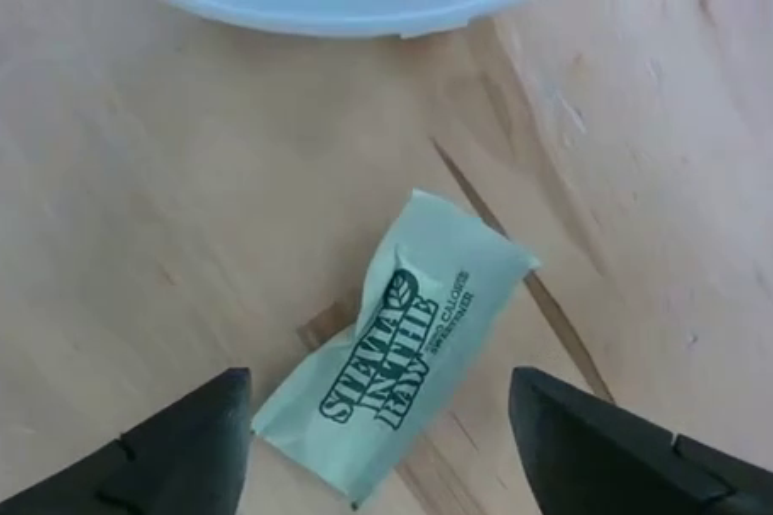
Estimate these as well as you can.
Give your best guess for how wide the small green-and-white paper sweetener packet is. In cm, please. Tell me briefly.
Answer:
Just about 2.4 centimetres.
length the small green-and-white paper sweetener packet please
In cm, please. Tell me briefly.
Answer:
I'd say 6.0 centimetres.
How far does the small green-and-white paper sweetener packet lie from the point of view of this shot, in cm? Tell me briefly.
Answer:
11.1 centimetres from the camera.
